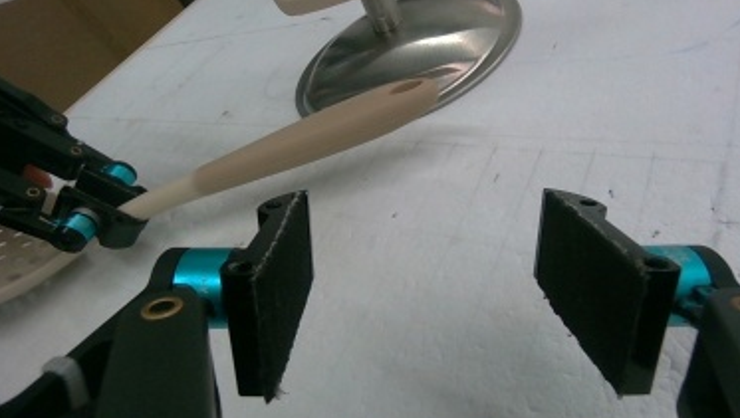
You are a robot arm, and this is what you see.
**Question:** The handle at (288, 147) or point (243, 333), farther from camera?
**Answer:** the handle at (288, 147)

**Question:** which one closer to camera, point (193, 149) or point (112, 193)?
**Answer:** point (112, 193)

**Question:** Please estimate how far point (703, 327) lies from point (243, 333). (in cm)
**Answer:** approximately 7.0 centimeters

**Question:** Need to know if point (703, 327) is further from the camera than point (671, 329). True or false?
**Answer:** false

